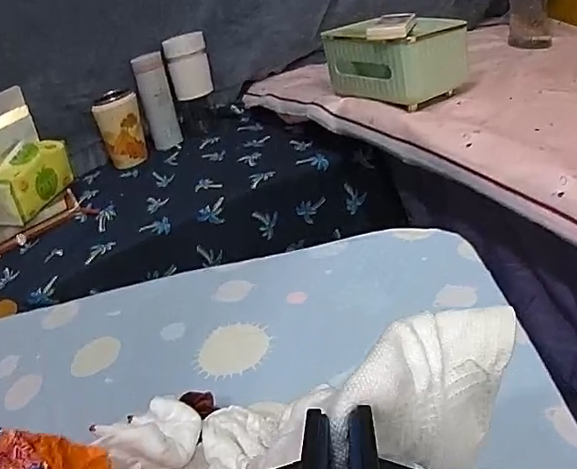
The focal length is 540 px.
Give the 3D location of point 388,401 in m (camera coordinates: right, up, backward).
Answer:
(0.024, -0.041, -0.128)

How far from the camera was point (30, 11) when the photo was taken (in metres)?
0.857

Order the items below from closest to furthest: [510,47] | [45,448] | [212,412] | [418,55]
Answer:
[45,448] < [212,412] < [418,55] < [510,47]

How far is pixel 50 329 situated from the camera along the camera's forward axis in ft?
1.779

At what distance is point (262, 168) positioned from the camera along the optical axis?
2.850ft

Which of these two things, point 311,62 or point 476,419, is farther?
point 311,62

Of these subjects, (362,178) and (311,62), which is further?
(311,62)

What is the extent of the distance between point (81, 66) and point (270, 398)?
0.815 m

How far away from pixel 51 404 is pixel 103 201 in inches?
19.37

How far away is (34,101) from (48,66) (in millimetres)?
72

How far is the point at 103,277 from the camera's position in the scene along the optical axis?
713mm

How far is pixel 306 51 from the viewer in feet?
3.675

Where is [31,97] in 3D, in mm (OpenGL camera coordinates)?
(-493, 270, -939)

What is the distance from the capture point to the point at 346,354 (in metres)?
0.417

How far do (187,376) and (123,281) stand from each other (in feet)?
1.108

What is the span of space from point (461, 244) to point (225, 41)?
733 millimetres

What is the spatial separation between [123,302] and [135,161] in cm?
52.3

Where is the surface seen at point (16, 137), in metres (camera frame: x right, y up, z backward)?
(-0.502, 0.188, -0.903)

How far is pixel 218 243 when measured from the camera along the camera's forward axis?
797 millimetres

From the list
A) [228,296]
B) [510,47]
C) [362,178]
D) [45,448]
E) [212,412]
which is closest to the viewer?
[45,448]

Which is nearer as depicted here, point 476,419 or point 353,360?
point 476,419

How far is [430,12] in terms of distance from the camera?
117.1 cm

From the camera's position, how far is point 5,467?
0.619 feet
